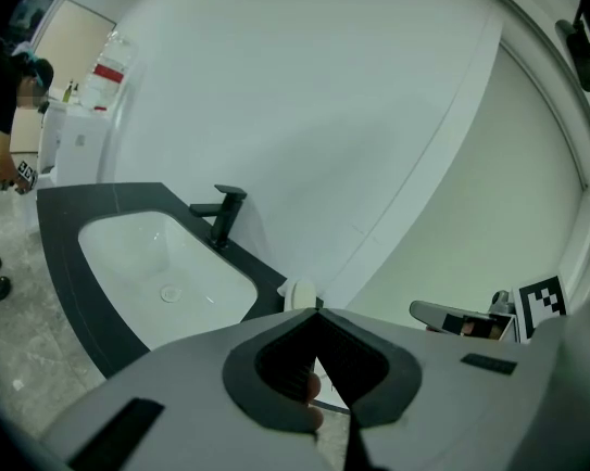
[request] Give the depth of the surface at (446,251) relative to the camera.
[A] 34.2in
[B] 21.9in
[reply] B
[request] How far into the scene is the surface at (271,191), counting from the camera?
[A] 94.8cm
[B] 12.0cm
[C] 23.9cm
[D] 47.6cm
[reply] D
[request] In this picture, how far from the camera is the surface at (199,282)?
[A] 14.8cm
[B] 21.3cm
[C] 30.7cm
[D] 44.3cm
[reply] D
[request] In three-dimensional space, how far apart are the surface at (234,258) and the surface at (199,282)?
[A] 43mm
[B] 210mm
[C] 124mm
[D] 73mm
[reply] C
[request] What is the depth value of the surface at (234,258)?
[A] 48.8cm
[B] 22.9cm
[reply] A
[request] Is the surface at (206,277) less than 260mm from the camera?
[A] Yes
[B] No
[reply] B
